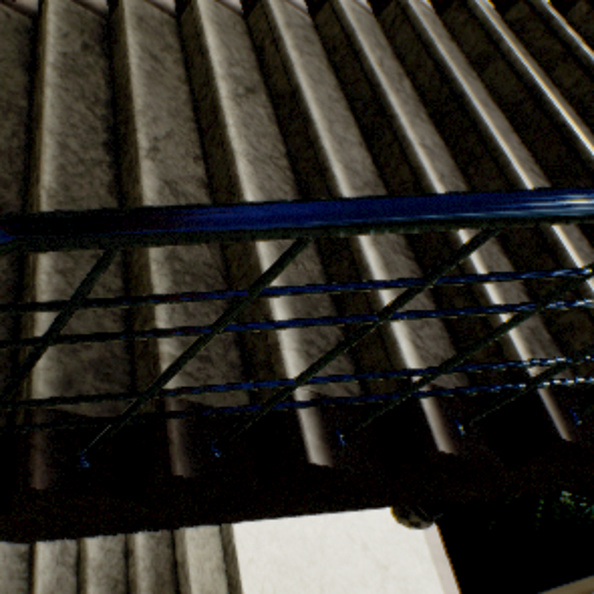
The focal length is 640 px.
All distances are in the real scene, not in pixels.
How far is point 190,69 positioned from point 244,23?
1.72ft

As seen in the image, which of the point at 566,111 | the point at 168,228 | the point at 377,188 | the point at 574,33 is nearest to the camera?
the point at 168,228

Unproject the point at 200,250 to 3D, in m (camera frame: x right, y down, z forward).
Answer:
(-0.34, -0.15, 2.16)

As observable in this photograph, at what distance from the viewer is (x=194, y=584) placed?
4.16 metres

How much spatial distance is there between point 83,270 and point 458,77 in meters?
1.82

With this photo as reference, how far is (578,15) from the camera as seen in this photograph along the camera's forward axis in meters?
3.69

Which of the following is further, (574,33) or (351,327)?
(574,33)

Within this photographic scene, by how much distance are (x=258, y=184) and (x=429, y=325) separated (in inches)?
30.3

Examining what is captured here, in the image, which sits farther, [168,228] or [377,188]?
[377,188]

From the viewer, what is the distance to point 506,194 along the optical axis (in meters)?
1.16

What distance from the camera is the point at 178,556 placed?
4370 mm

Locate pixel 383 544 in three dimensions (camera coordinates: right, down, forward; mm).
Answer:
(694, 2090, 5436)

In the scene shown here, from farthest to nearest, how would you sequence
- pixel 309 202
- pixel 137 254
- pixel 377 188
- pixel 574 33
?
pixel 574 33 > pixel 377 188 > pixel 137 254 > pixel 309 202

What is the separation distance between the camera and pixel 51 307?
3.63 feet

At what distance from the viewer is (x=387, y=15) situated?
344 cm

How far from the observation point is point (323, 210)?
1.07 meters

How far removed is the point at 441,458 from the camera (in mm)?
1728

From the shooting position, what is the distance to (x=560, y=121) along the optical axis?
9.20ft

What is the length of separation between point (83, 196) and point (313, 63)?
1.31 m

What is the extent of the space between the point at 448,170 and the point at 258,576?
308 centimetres

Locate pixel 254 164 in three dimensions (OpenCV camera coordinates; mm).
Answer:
(-171, -481, 2406)

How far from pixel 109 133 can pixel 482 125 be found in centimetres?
146

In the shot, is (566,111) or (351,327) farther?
(566,111)
